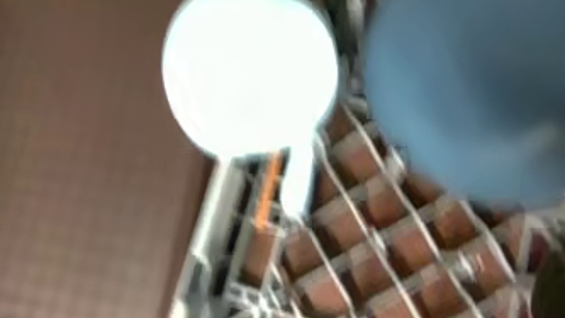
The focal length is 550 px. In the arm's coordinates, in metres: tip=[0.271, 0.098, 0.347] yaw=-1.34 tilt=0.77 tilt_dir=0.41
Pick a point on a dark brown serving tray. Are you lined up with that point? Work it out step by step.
Dark brown serving tray: pixel (48, 181)
Spot straight below the gripper: (331, 287)
Offset right in the picture ≈ -0.243 m
Offset up in the picture ≈ 0.086 m
Picture right, in the arm's axes = (cos(yaw), sin(yaw)) = (cos(-1.34), sin(-1.34)) = (0.229, -0.973)
Picture up, in the arm's axes = (-sin(yaw), cos(yaw)) = (0.973, 0.229)
Move = offset right · picture right + offset up · picture up = -0.243 · (0.229, -0.973) + 0.086 · (0.973, 0.229) = (0.028, 0.256) m
Goal = tip + move = (0.271, 0.098) + (0.028, 0.256) = (0.299, 0.354) m
Length of the move = √(0.028² + 0.256²) = 0.258 m
Lined up (within 0.02 m)? 0.258 ≥ 0.02, so no
